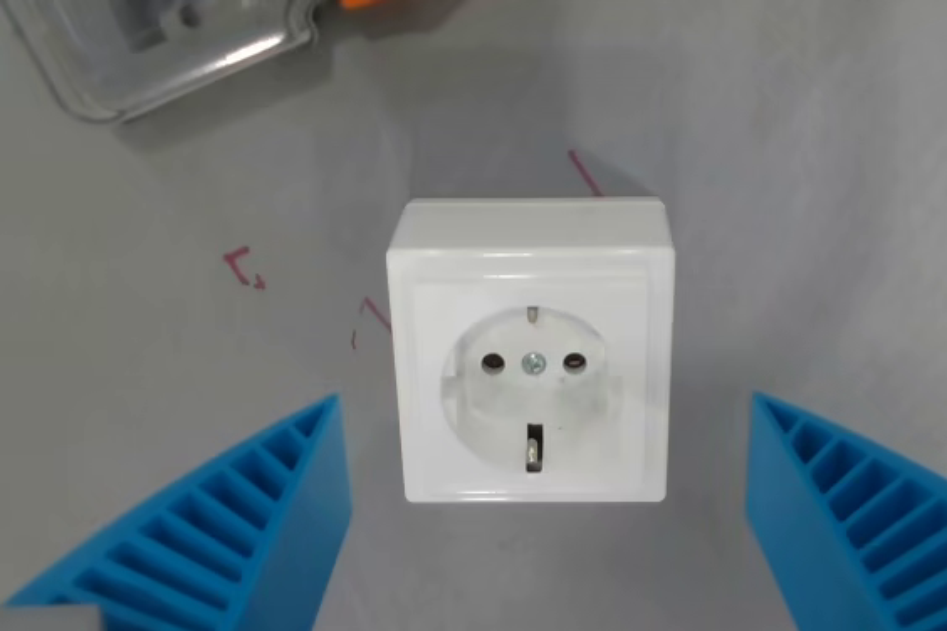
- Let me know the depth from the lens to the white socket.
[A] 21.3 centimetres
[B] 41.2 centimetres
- A
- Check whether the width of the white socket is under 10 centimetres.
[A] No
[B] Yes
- B
